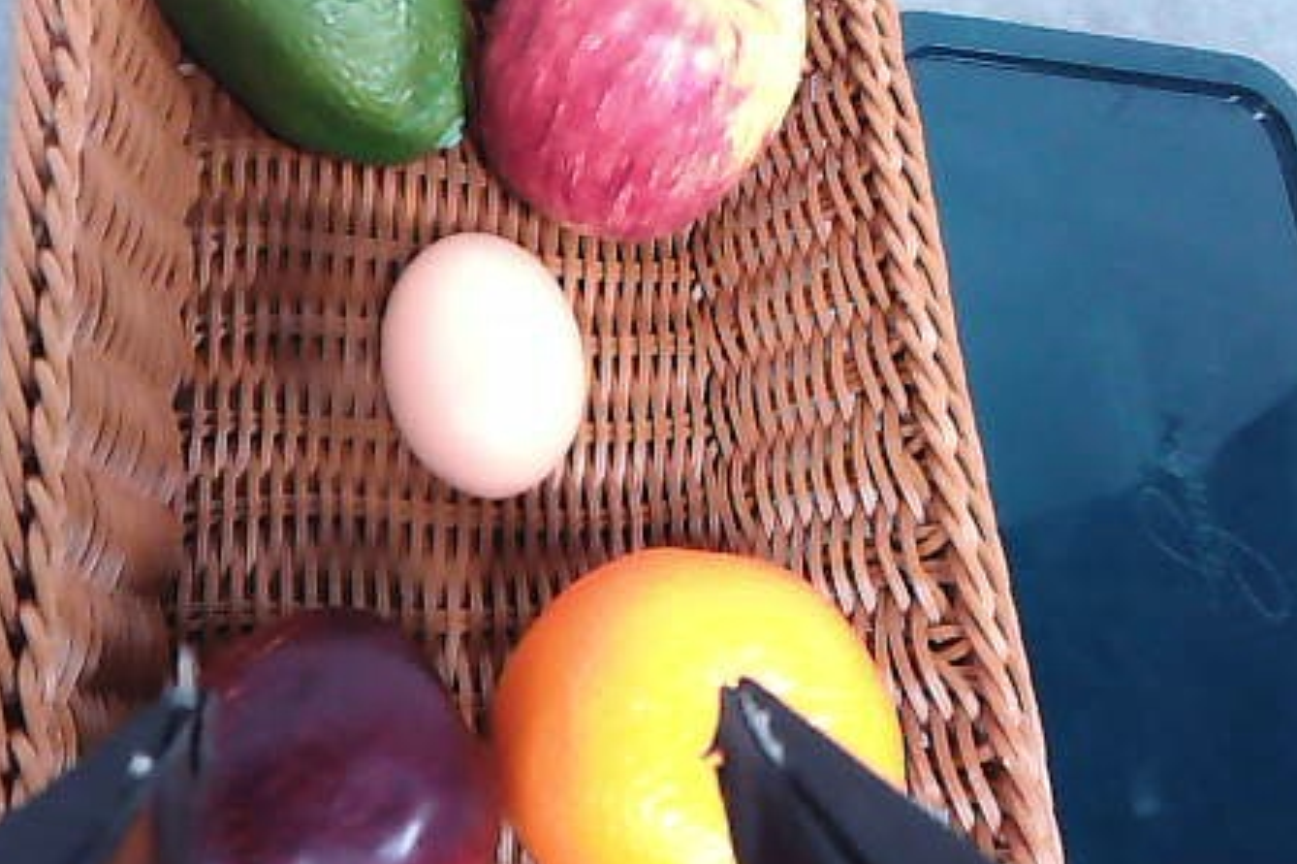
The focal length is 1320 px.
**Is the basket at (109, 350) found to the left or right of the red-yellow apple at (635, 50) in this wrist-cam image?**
left

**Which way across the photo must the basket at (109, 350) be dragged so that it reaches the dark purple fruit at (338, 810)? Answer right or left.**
right

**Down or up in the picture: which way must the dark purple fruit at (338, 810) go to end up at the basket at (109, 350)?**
up

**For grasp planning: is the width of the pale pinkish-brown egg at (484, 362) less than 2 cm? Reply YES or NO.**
NO.

